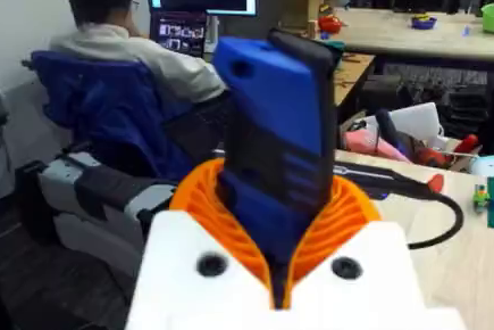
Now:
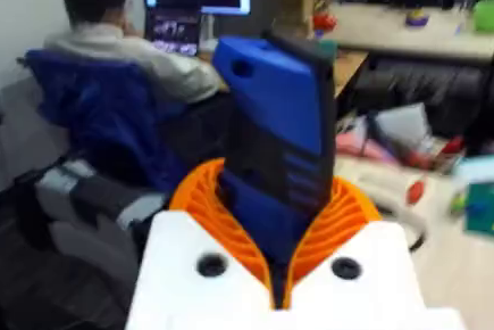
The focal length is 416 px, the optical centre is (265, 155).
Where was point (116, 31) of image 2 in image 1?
[122, 31]
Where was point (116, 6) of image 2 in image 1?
[121, 7]
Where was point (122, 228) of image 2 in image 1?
[130, 217]
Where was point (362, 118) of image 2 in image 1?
[373, 117]
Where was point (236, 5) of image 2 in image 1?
[242, 7]
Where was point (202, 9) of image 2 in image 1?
[208, 11]
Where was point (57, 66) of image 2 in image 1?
[63, 67]
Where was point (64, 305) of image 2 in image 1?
[68, 310]
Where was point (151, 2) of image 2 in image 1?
[156, 4]
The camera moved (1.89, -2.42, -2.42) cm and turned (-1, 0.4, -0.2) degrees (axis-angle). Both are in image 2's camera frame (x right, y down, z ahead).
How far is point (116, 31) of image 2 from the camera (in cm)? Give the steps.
Match in image 1: (122, 31)
Lens distortion: small
Without the rotation = (122, 31) rotated by (1, -0.4, 0.2) degrees = (118, 22)
Parallax in y = 22 - 31 = -9 px, too small to triangulate
Estimated depth ≈ 156.0 cm
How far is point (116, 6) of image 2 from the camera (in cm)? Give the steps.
Match in image 1: (121, 7)
Lens distortion: small
Without the rotation = (121, 7) rotated by (1, -0.4, 0.2) degrees = (117, -2)
Parallax in y = -2 - 6 = -8 px, too small to triangulate
Estimated depth ≈ 154.3 cm
